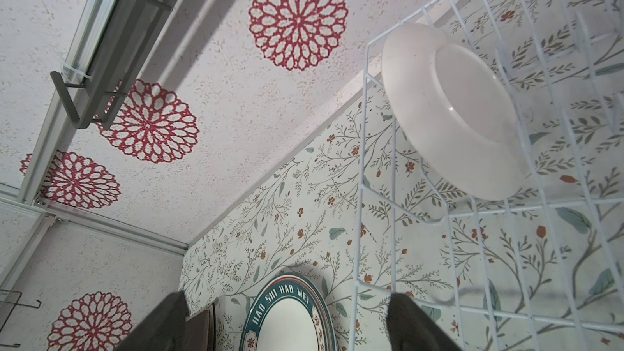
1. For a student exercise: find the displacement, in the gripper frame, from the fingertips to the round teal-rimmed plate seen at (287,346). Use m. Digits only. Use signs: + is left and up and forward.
-0.001, -0.320, +0.169
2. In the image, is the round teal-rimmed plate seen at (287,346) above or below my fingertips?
below
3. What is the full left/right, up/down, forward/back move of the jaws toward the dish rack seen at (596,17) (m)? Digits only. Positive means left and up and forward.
-0.320, +0.090, +0.236
